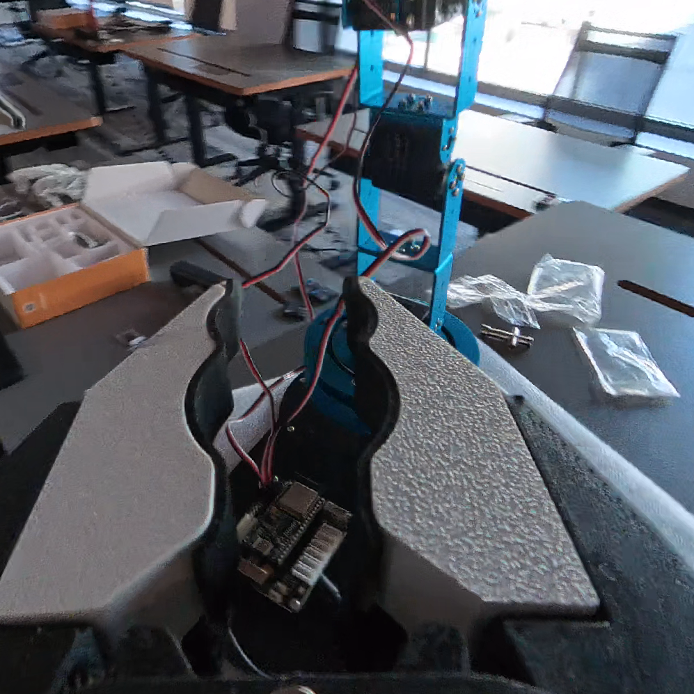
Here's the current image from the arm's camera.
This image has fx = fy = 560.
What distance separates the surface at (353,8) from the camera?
10.0 inches.
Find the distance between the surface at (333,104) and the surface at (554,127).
45.4 inches.
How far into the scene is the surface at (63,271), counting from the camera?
44.8 inches.
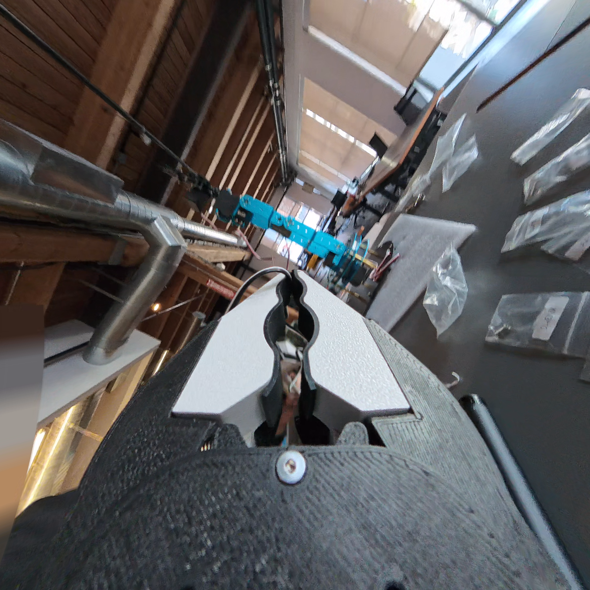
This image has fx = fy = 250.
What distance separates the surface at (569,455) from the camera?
4.8 inches.
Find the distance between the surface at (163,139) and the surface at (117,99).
43.2 inches.
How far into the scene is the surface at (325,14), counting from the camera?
145.2 inches.
